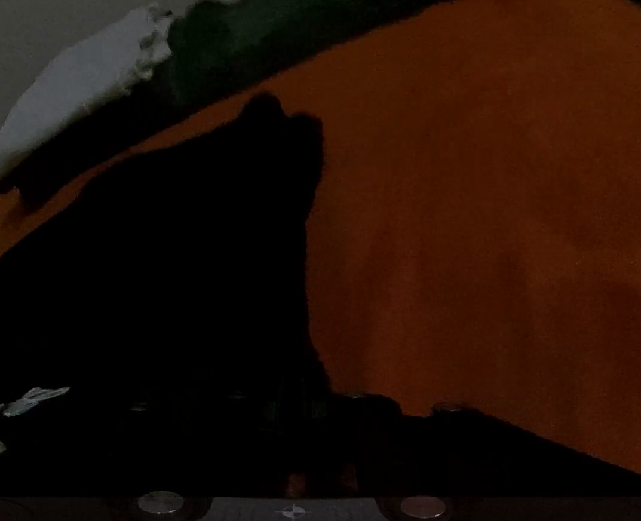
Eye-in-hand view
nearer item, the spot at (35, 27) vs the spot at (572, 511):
The spot at (572, 511)
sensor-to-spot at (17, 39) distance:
82.6 cm
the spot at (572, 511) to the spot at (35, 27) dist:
122.9 cm
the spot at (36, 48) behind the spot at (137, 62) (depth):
37.4 cm
